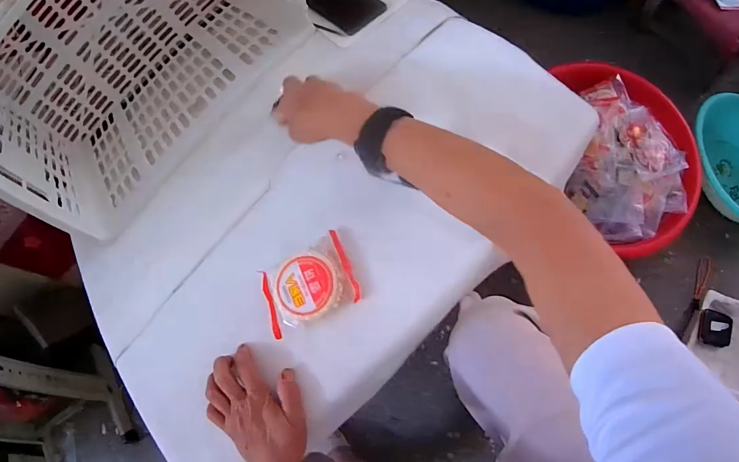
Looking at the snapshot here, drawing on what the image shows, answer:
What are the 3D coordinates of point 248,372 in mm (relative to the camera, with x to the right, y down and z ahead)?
(-130, 156, 414)

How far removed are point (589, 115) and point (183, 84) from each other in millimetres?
607

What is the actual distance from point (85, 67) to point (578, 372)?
32.14 inches

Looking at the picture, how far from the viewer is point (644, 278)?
785 mm

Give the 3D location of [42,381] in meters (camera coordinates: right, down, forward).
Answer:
(-0.842, 0.417, 0.758)

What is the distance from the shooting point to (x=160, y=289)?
0.49 metres

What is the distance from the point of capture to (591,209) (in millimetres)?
743

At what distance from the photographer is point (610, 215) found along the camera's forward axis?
724 mm

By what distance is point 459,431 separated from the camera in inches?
30.45

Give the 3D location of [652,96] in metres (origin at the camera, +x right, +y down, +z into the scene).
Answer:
(0.650, -0.292, 0.737)

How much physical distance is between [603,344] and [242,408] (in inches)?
13.83

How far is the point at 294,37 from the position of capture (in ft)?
1.84

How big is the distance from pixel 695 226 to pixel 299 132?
38.48 inches

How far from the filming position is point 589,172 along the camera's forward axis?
75.8cm

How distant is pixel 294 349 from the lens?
0.42m

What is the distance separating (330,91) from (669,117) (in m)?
0.79

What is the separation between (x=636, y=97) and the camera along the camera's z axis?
2.523 feet

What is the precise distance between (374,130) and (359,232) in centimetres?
12.7
